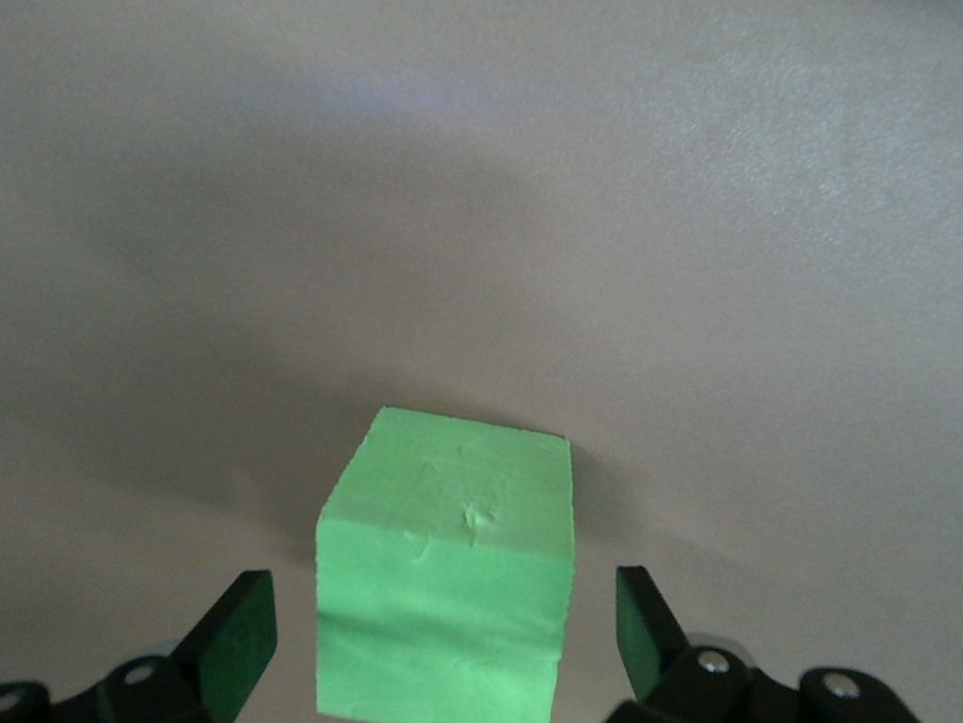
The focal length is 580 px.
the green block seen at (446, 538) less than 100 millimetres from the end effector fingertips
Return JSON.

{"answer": true}

